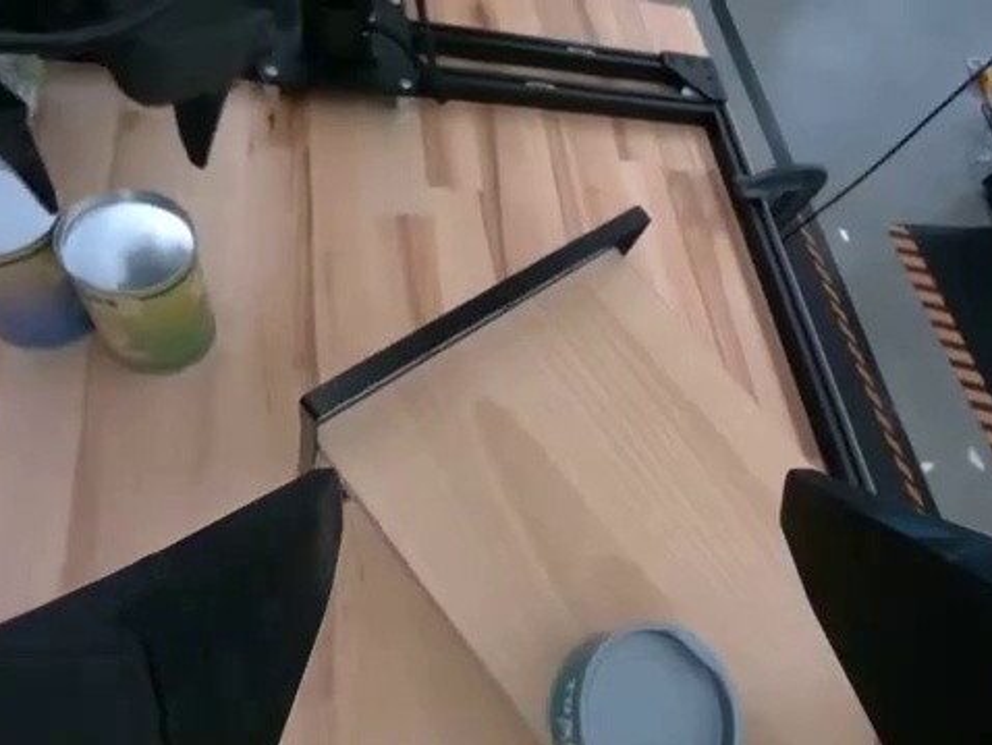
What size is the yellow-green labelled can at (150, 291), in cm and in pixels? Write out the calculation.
Actual size ≈ 10.8 cm
Endpoints: (103, 195), (186, 364)
Size in pixels = √((186 - 103)² + (364 - 195)²) = 188 px
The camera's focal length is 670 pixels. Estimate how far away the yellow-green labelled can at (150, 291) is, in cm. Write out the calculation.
Depth = focal length × actual size / size in pixels = 670 × 10.8 / 188 = 38.5 cm
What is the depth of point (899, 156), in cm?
226.3
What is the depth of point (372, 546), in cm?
41.5
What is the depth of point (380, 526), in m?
0.276
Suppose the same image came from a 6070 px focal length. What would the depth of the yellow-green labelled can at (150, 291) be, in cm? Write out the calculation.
Depth = focal length × actual size / size in pixels = 6070 × 10.8 / 188 = 348.7 cm
